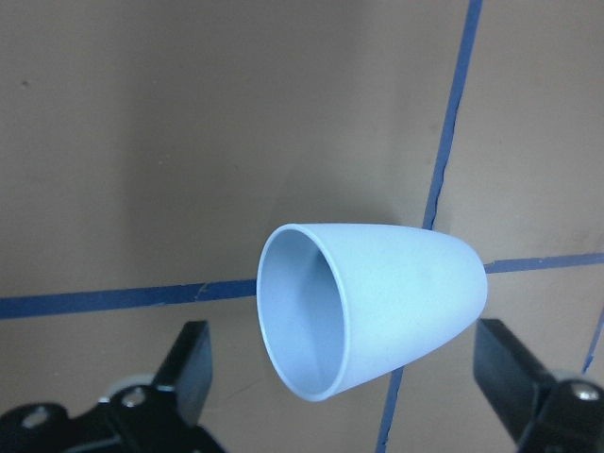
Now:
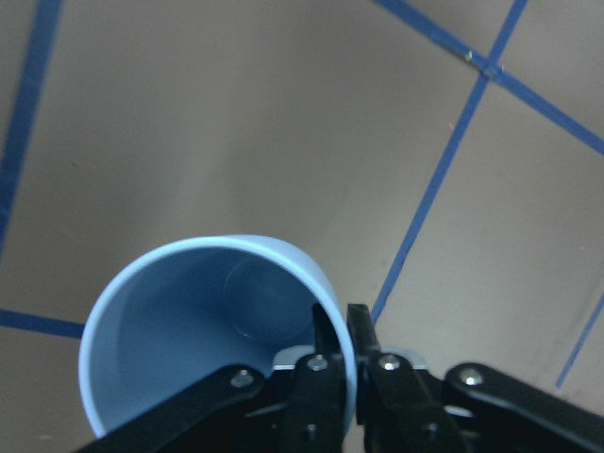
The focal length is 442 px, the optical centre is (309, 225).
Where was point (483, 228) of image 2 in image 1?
[540, 75]
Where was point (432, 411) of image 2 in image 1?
on the gripper
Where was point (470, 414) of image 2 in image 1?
on the gripper
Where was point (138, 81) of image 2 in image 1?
out of view
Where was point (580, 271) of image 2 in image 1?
out of view
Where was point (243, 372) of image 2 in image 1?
on the gripper
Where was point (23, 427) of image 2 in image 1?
hidden
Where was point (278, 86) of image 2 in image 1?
out of view
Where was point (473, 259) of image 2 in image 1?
[535, 114]
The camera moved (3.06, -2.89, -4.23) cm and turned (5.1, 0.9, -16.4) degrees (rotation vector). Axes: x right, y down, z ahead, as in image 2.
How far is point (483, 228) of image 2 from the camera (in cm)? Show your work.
Match in image 1: (540, 75)
Lens distortion: small
With the camera's turn undone = (540, 75) rotated by (-5.1, -0.9, 16.4) degrees = (554, 186)
Parallax in x = 554 - 483 = 71 px
Pixels from centre = 554 - 309 = 245 px
Depth = (focal length · move right - pixels from centre · move ahead) / parallax = (442 · 3.06 - 245 · (-4.23)) / 71 = (1352.52 - (-1036.35)) / 71 = 2388.87 / 71 = 33.6 cm
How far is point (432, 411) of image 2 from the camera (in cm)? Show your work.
Match in image 1: it moves with the camera, so can't triangulate
Depth by eye ≈ 8.5 cm
